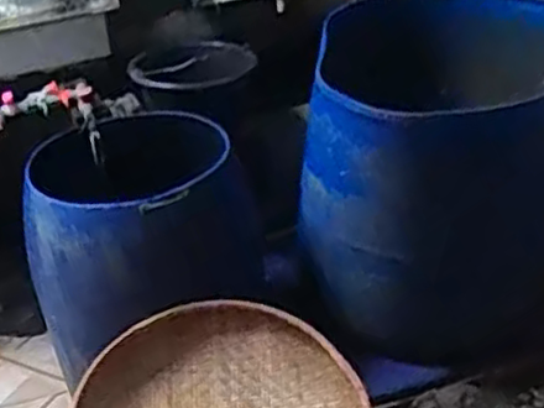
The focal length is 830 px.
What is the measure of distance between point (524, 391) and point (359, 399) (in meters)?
0.506

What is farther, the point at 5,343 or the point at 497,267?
the point at 5,343

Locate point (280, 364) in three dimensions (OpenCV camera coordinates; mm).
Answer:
(16, 304, 1561)

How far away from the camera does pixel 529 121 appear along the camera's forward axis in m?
1.644

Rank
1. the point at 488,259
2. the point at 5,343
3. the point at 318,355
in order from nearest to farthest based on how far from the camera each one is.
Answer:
the point at 318,355
the point at 488,259
the point at 5,343

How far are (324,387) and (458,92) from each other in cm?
74.2

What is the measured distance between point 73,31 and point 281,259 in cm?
76.6

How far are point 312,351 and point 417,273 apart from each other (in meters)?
0.323

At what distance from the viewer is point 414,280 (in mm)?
1750

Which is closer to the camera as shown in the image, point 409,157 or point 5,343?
point 409,157

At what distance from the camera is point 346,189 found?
1626mm

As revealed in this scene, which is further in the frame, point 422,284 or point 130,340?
point 422,284

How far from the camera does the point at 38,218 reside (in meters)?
1.580

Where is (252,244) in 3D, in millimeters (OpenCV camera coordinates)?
(-52, 109, 2223)

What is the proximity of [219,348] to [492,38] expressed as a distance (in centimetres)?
93.2

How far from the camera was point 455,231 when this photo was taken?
171.3 cm

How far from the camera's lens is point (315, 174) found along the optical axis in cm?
169.1

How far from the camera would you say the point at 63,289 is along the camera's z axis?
1715mm

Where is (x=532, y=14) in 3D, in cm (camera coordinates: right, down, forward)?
(55.7, -40.5, 192.3)

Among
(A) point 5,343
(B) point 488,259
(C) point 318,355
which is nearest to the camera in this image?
(C) point 318,355

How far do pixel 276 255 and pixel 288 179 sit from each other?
206 mm

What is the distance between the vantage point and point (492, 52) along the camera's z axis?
6.271ft

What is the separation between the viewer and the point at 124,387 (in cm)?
155.4
